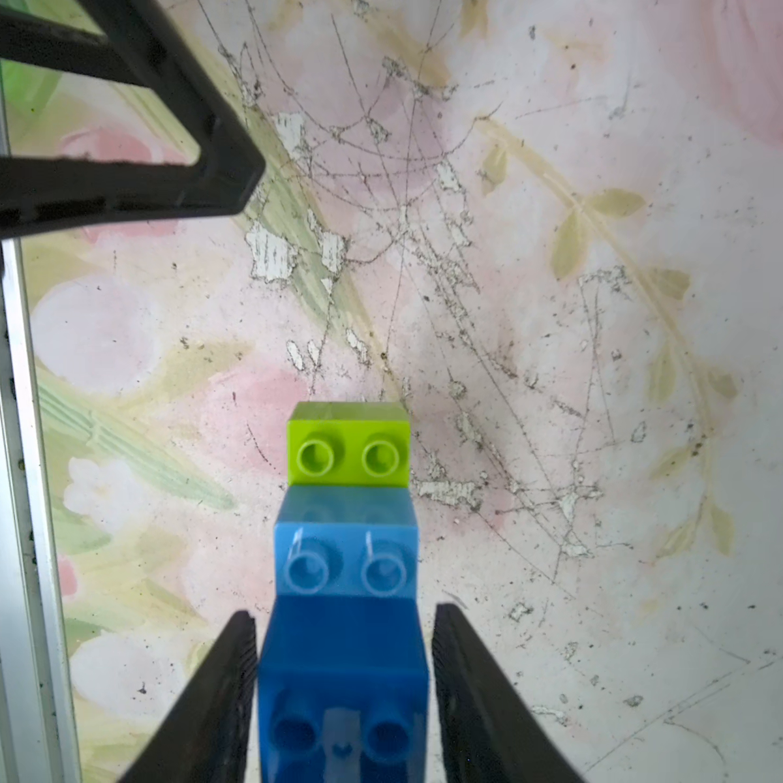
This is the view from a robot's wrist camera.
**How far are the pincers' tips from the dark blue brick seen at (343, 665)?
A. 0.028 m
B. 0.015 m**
B

